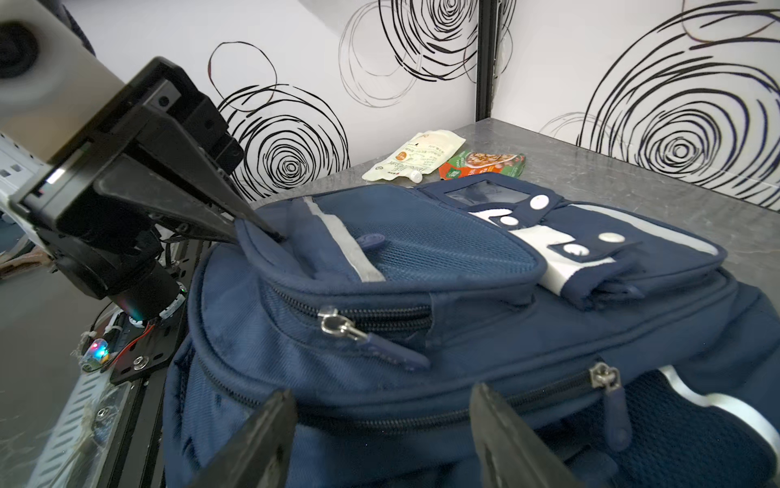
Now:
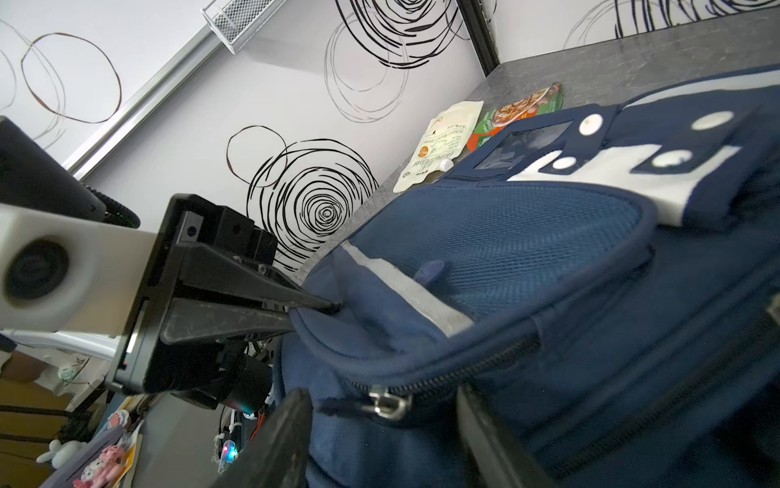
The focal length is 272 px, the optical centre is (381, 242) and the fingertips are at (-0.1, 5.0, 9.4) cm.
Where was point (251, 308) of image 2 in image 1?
[200, 200]
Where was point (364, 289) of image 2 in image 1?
[309, 233]
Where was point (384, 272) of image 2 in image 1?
[333, 226]
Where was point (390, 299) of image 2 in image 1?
[329, 246]
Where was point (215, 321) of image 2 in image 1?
[158, 195]
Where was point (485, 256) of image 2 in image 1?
[418, 248]
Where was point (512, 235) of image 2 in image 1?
[444, 244]
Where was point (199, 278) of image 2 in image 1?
[157, 148]
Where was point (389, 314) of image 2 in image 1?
[323, 256]
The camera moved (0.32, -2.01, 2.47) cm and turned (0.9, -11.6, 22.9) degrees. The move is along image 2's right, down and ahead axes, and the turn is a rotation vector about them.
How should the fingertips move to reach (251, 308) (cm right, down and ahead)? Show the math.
In image 1: (200, 200)
Lens distortion: small, but non-square pixels can throw off triangulation
Estimated depth ≈ 13.9 cm
Right of the camera ≈ -6.7 cm
Down from the camera ≈ 3.2 cm
Offset = (right, down, depth) - fingertips = (-6.7, 3.2, 13.9) - (-0.1, 5.0, 9.4) = (-6.6, -1.8, 4.5) cm
Would closing now pinch that exact spot? no
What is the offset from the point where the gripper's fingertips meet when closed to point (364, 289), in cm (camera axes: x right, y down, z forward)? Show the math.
In image 1: (309, 233)
Lens distortion: small, but non-square pixels can throw off triangulation
Estimated depth ≈ 14.1 cm
Right of the camera = (x - centre x) × depth / focal length = (364 - 381) × 14.1 / 272 = -0.9 cm
Down from the camera = (y - centre y) × depth / focal length = (289 - 242) × 14.1 / 272 = 2.4 cm
Offset = (right, down, depth) - fingertips = (-0.9, 2.4, 14.1) - (-0.1, 5.0, 9.4) = (-0.8, -2.6, 4.7) cm
Would closing now pinch that exact spot? no
